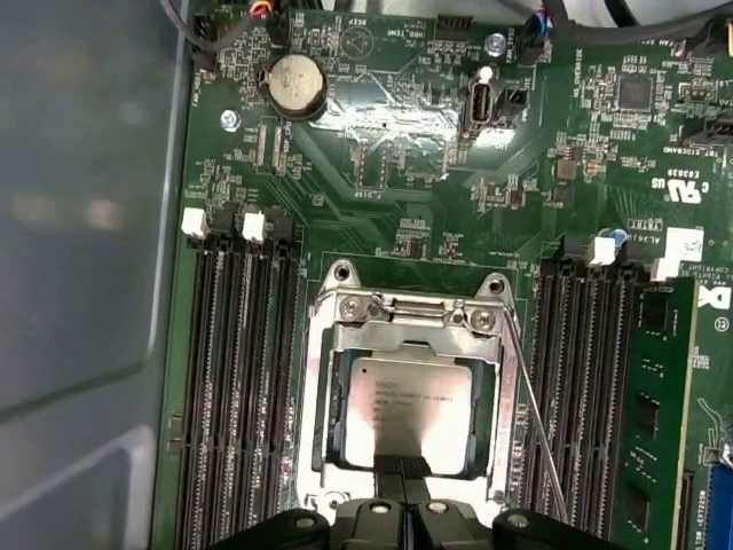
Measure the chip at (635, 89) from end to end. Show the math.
True size ≈ 1.2 cm
Endpoints: (635, 77), (635, 110)
Size in pixels = 110 − 77 = 33 px
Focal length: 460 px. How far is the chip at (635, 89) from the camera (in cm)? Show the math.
Depth = focal length × true size ÷ size in pixels = 460 × 1.2 ÷ 33 = 16.7 cm
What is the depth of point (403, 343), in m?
0.159
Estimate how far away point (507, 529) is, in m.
0.097
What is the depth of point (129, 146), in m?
0.138
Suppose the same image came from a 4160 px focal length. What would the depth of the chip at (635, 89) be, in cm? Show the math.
Depth = focal length × true size ÷ size in pixels = 4160 × 1.2 ÷ 33 = 151.3 cm
